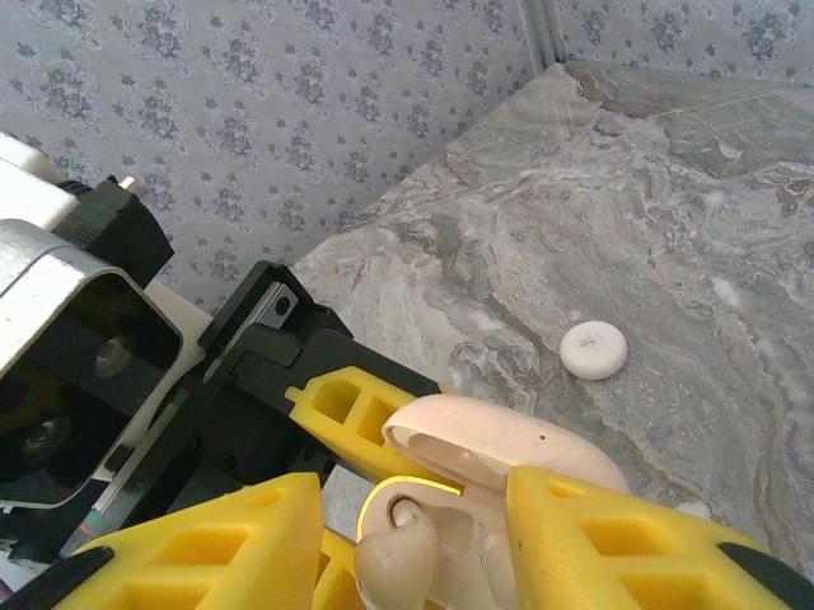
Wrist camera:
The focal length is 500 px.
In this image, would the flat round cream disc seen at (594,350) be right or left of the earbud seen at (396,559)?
right

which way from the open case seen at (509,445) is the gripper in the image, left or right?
left

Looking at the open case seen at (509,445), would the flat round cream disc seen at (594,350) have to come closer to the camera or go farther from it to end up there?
closer

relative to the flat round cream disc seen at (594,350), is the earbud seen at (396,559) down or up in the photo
down

